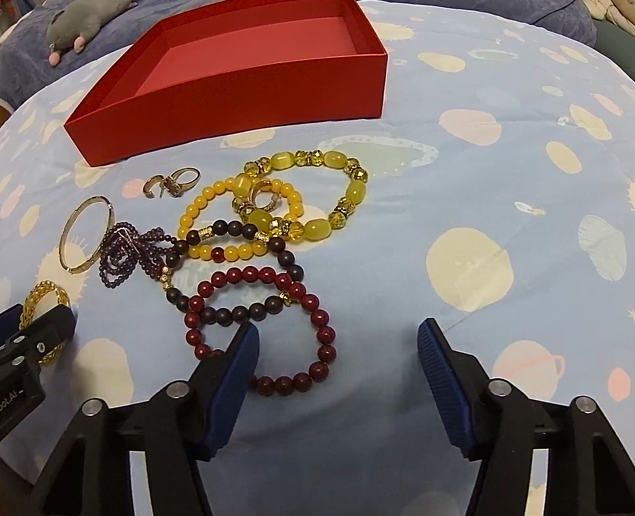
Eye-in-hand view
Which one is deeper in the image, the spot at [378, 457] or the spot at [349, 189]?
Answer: spot at [349, 189]
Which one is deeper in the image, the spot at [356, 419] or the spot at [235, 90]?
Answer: spot at [235, 90]
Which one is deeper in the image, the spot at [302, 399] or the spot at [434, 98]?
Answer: spot at [434, 98]
